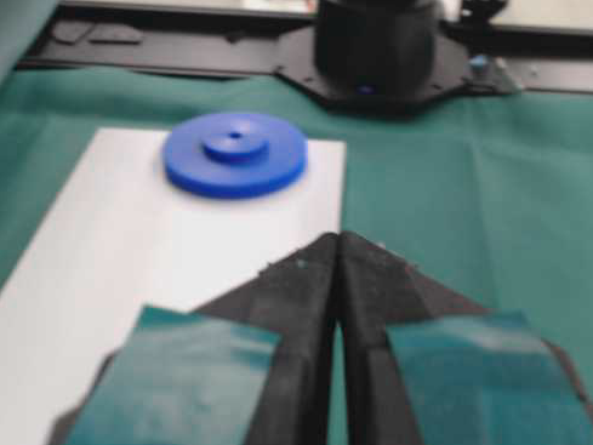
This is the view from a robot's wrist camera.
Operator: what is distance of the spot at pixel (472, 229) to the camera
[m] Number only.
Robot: 0.566
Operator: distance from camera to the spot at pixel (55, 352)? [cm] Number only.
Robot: 44.8
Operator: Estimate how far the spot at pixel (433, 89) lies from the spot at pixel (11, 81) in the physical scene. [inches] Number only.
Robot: 16.0
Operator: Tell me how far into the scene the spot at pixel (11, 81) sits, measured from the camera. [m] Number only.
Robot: 0.747
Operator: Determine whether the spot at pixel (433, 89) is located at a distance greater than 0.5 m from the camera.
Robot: Yes.
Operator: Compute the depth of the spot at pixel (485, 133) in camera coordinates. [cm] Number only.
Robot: 69.4
